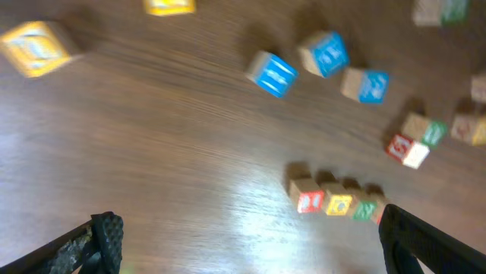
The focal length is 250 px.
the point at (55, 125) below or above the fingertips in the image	Above.
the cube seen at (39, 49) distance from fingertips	0.20 metres.
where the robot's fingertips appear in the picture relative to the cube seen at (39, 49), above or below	Below.
